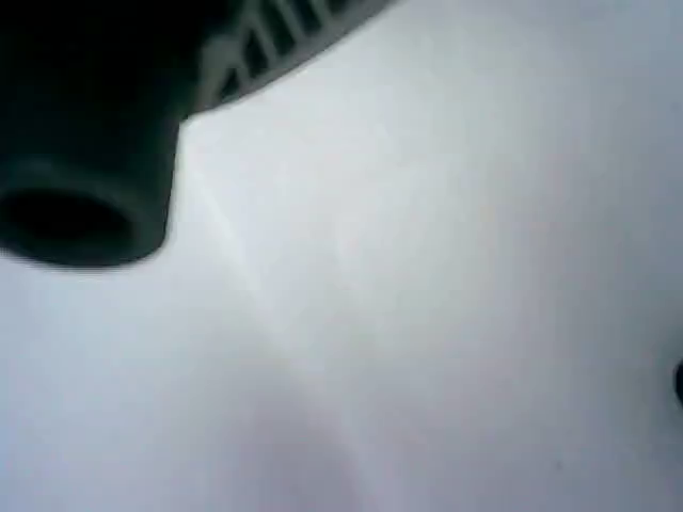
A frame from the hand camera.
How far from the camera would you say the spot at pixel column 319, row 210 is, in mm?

About 207mm

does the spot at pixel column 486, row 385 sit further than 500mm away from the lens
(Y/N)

N

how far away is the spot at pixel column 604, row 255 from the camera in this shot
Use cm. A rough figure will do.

About 20cm

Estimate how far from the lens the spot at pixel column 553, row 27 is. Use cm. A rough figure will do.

About 18cm

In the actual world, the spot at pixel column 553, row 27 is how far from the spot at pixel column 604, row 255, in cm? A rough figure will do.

About 9cm

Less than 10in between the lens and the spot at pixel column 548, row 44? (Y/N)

Y

